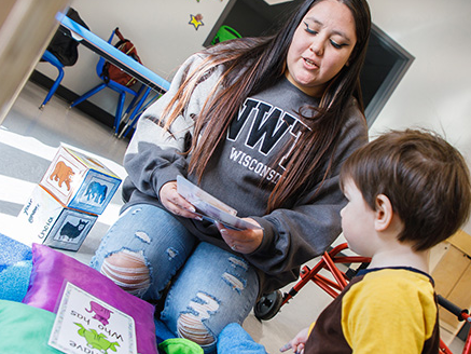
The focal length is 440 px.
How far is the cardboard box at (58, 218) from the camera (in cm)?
119.7
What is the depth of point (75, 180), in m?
1.175
